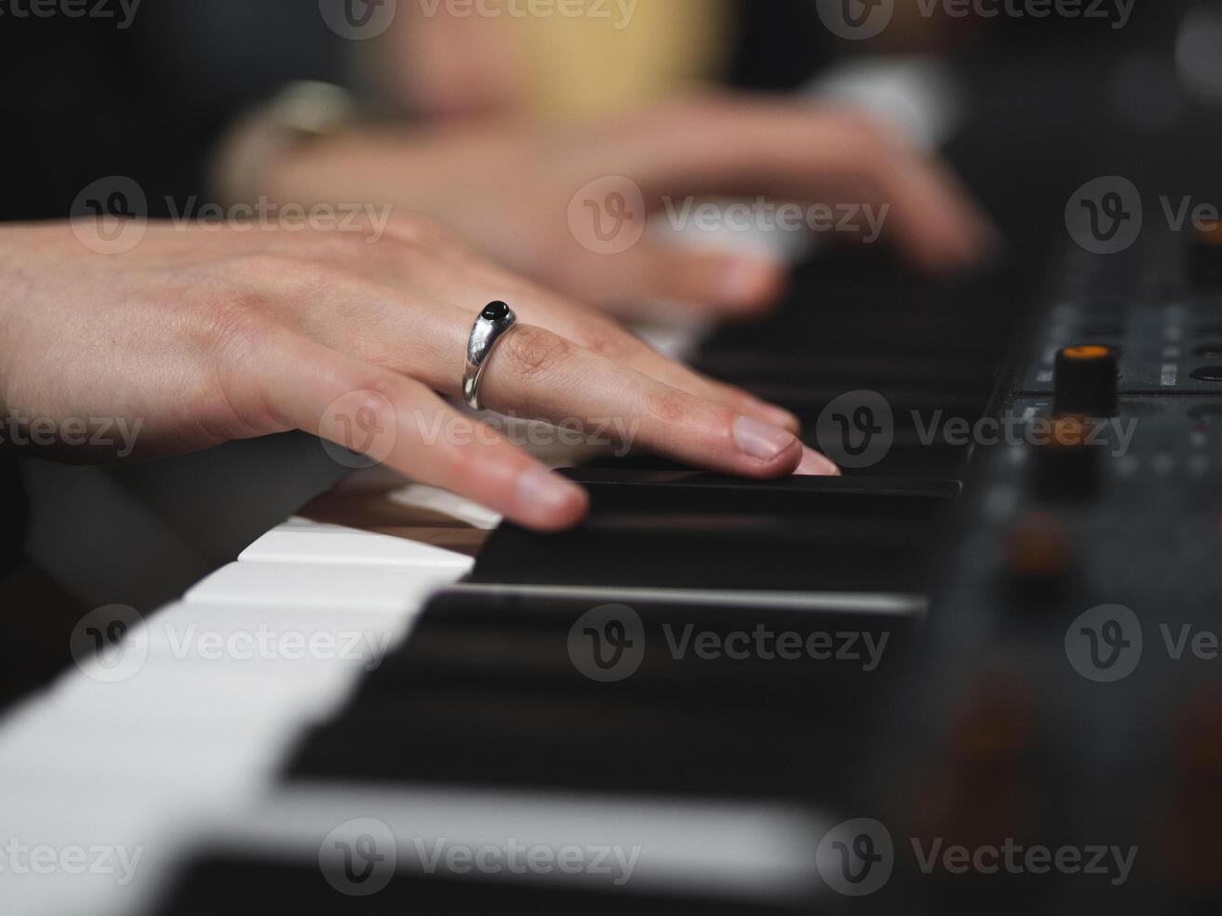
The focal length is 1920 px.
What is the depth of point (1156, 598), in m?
0.27
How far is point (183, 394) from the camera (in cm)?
34.5
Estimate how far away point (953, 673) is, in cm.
25.7
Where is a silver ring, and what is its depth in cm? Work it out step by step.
Location: (484, 346)
Opposite edges: (466, 403), (501, 302)
Size in the image = sqrt((501 - 466)^2 + (403 - 302)^2) = 107 px
True size ≈ 1.9 cm
Distance from the camera = focal length * true size / size in the image = 1920 * 1.9 / 107 = 34.1 cm
